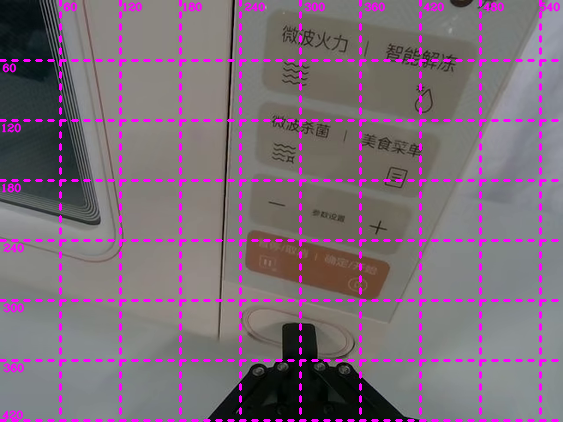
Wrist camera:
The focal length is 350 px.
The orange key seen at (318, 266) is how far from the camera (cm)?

14.4cm or so.

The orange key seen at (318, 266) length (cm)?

It comes to about 5.8cm.

